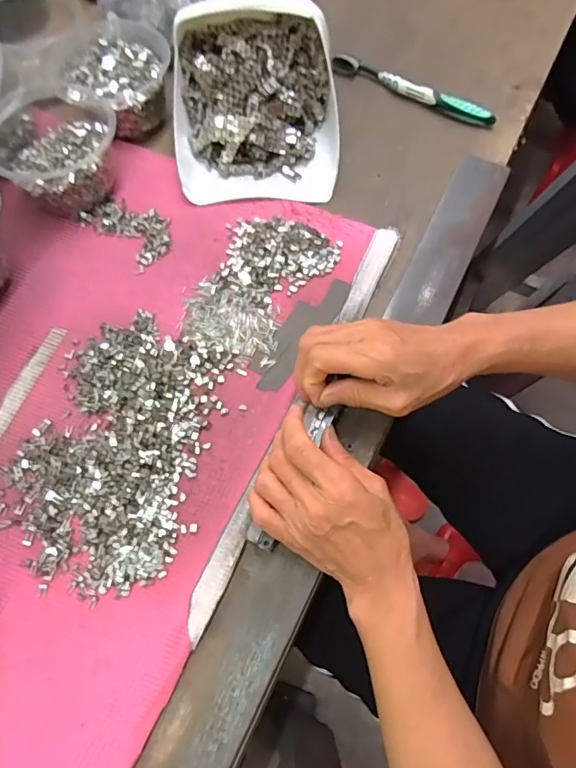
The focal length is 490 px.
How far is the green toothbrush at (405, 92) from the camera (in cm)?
50.6
